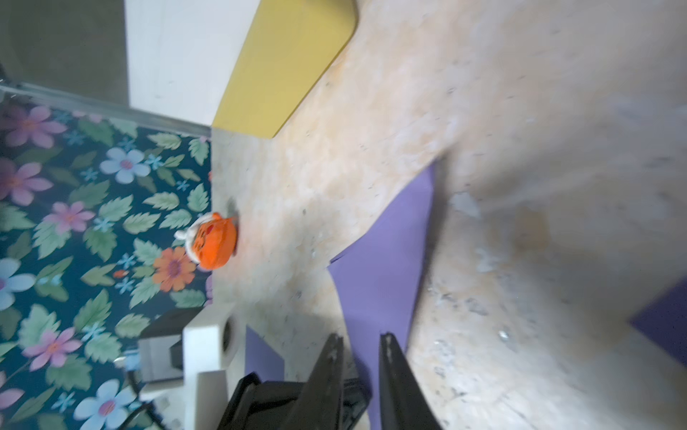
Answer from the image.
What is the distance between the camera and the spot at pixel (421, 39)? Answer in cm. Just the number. 15.9
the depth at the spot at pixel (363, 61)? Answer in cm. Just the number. 20.2
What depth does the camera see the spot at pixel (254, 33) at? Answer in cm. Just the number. 19.2
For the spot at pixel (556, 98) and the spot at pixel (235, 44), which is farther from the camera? spot at pixel (235, 44)
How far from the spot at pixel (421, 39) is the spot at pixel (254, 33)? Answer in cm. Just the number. 13.2
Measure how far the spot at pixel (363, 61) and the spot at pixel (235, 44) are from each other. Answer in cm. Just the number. 10.7
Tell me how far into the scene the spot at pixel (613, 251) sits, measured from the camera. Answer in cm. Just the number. 9.0
